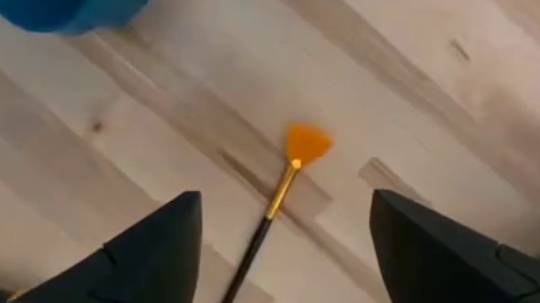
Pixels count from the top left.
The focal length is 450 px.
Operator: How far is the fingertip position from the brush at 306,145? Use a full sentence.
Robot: The gap from the gripper tips to the brush at 306,145 is around 107 mm.
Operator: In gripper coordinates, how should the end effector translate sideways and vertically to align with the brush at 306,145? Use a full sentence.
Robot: The alignment correction needed for the brush at 306,145 in the gripper's frame is 14 mm to the right and 23 mm down.
